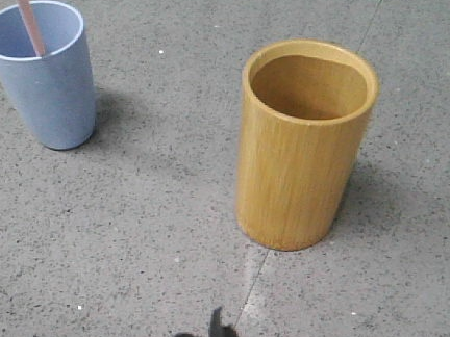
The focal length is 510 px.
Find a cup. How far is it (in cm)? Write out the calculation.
Position in the image: (45, 77)
Endpoints: (4, 91), (88, 49)
Span in pixels = √((88 - 4)² + (91 - 49)²) = 94 px
Physical span ≈ 7.5 cm
Distance from the camera = focal length · physical span / span in pixels = 510 · 7.5 / 94 = 40.7 cm
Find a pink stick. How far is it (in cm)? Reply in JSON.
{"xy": [29, 24], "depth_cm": 35.3}
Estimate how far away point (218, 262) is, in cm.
39.2
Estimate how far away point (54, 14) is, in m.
0.417
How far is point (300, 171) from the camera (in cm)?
32.2
